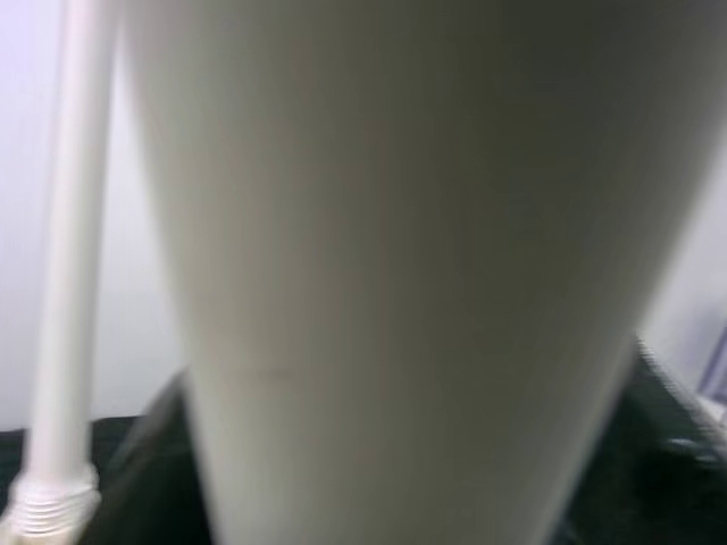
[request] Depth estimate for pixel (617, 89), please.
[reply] 4.4 centimeters.
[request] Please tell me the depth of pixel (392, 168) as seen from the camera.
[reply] 4.2 centimeters.
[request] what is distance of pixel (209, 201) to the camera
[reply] 6.6 centimeters.
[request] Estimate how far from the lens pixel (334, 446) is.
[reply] 5.9 centimeters.
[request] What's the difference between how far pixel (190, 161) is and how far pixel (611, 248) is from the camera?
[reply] 2.4 centimeters.
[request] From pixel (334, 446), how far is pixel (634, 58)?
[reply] 5.5 centimeters.
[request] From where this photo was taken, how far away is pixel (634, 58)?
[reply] 4.5 centimeters.
